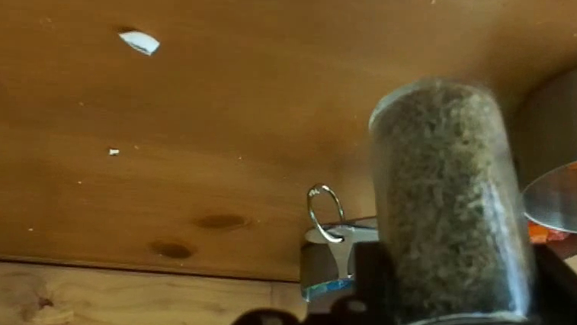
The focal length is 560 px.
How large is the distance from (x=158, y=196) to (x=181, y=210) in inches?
0.75

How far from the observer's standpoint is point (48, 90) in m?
0.235

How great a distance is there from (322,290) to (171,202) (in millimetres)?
112

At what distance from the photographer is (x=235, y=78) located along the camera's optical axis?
0.744ft

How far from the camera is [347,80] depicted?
226 millimetres

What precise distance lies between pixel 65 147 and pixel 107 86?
54mm

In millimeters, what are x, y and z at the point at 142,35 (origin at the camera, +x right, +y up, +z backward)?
(-51, 44, -209)

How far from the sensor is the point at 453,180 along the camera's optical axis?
144 millimetres

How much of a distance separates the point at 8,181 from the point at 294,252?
17.2cm

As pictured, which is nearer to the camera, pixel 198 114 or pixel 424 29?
pixel 424 29

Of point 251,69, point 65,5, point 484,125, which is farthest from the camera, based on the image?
point 251,69

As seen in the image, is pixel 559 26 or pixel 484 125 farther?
pixel 559 26

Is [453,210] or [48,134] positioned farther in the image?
[48,134]

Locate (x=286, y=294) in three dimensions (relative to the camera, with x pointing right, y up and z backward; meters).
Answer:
(-0.001, -0.101, -0.423)

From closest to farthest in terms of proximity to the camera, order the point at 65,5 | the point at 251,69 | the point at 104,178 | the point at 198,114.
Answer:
the point at 65,5
the point at 251,69
the point at 198,114
the point at 104,178

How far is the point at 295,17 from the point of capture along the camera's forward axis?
19.9 centimetres

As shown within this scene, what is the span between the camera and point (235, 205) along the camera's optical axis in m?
0.320

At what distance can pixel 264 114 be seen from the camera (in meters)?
0.246

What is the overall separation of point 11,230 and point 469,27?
0.282 metres

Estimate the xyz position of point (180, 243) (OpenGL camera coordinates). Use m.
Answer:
(-0.068, -0.052, -0.364)

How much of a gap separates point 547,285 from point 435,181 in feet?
0.131

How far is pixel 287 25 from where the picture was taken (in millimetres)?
202

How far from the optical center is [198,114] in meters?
0.247
